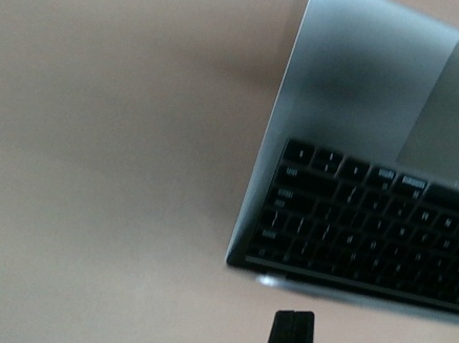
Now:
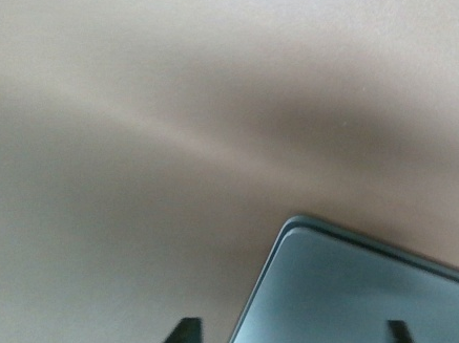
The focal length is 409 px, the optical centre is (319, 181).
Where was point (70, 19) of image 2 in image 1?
out of view
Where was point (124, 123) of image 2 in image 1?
out of view
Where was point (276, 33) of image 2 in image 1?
out of view
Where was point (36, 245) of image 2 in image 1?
[70, 31]
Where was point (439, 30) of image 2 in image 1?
out of view
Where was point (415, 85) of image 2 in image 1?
out of view
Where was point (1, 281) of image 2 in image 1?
[42, 74]
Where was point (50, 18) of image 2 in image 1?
out of view
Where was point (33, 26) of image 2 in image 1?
out of view
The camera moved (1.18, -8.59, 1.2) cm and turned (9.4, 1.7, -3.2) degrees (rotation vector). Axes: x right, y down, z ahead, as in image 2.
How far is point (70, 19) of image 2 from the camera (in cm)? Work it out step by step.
Match in image 1: out of view, so can't triangulate
Depth ≈ 17.0 cm
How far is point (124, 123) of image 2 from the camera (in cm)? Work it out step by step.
Match in image 1: out of view, so can't triangulate
Depth ≈ 18.9 cm
